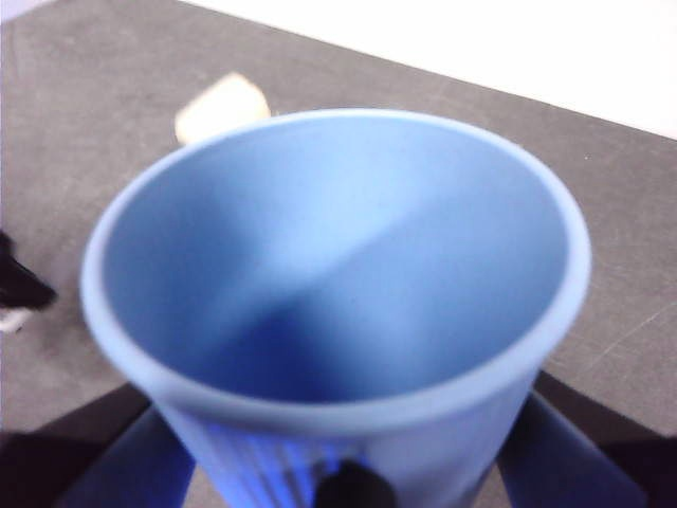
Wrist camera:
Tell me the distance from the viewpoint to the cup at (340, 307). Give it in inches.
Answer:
5.1 in.
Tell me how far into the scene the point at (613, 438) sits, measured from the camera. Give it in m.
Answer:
0.068 m.
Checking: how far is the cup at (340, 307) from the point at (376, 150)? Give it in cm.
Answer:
4.4 cm.
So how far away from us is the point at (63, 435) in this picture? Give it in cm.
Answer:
6.9 cm.
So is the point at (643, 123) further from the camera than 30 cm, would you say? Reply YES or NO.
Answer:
YES.
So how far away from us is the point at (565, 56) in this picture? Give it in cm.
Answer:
65.2 cm.
